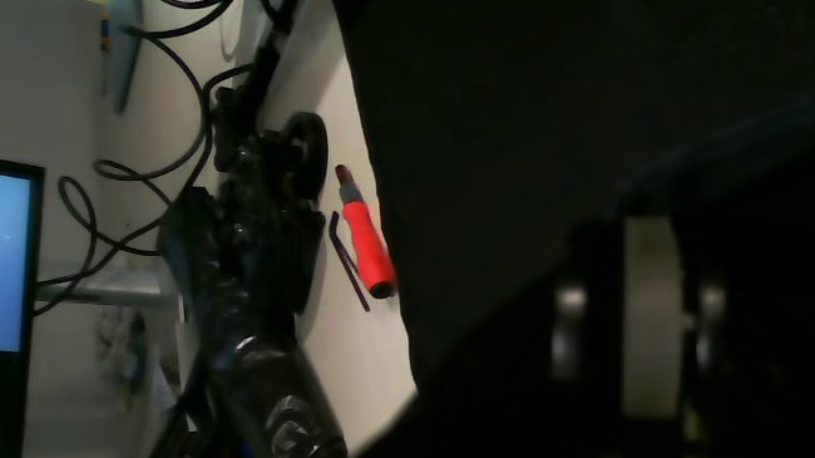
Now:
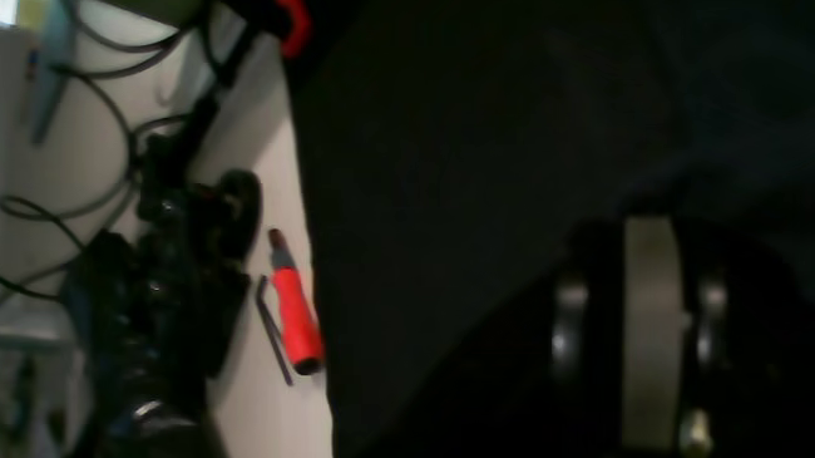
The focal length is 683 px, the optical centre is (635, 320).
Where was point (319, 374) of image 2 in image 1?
[392, 297]
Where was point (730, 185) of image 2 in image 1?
[766, 67]
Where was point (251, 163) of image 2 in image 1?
[314, 105]
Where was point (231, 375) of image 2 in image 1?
[314, 309]
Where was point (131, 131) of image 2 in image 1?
[201, 87]
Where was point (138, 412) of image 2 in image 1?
[238, 346]
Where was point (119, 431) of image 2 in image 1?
[224, 364]
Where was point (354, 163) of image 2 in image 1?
[408, 93]
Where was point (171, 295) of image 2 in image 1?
[254, 235]
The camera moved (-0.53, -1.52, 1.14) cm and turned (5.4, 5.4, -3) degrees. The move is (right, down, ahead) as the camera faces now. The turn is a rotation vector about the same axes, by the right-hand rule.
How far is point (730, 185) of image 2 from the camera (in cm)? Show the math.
In image 1: (766, 67)
Lens distortion: small
With the camera's turn undone = (766, 67) rotated by (-5.4, -5.4, 3) degrees = (708, 146)
Disparity in y = 146 - 185 = -39 px
Pixels from centre = 146 - 320 = -174 px
Depth = (focal length * move down - pixels from centre * move ahead) / disparity = (683 * (-1.52) - (-174) * 1.14) / (-39) = (-1038.16 - (-198.36)) / (-39) = -839.8 / (-39) = 21.5 cm
